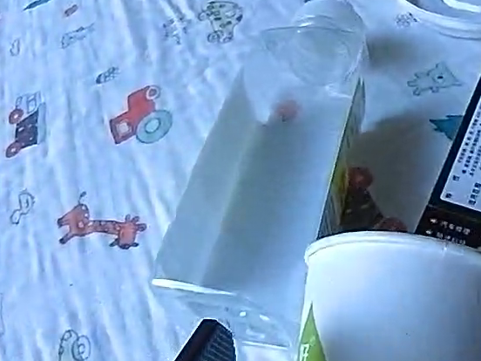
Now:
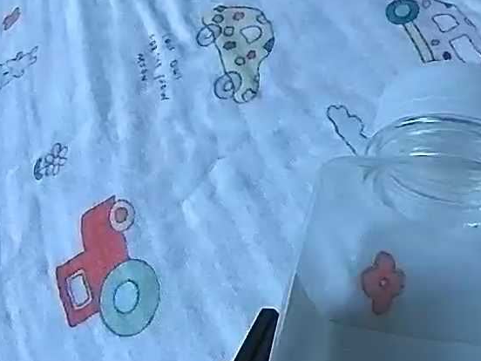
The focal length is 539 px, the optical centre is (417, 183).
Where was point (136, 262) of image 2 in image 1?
[159, 111]
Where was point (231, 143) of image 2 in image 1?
[216, 59]
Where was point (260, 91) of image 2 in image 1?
[232, 38]
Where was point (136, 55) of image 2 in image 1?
[161, 25]
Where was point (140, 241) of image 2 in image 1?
[162, 102]
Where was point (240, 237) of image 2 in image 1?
[217, 96]
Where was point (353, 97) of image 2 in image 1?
hidden
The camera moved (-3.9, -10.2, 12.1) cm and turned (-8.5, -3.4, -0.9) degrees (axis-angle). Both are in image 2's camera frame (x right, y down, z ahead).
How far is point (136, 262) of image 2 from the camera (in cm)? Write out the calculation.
Match in image 1: (159, 111)
Lens distortion: too large to triangulate
Depth ≈ 13.8 cm
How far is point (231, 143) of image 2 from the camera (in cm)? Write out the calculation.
Match in image 1: (216, 59)
Lens distortion: too large to triangulate
Depth ≈ 15.8 cm
